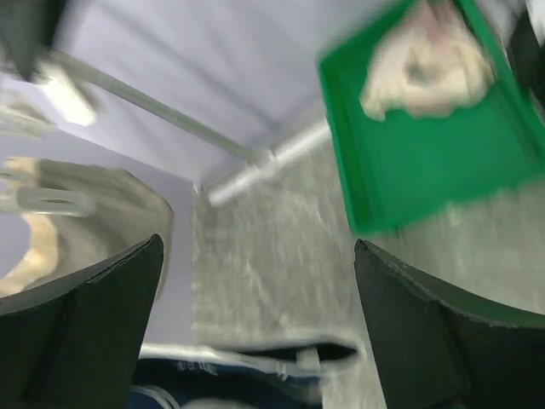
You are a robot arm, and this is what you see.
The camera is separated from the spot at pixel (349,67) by 63.1 centimeters.
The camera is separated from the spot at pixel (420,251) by 45.9 centimeters.
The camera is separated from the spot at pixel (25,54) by 19.1 centimeters.
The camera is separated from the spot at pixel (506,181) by 36.7 centimeters.
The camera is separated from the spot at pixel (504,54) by 40.7 centimeters.
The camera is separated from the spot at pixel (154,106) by 51.4 centimeters.
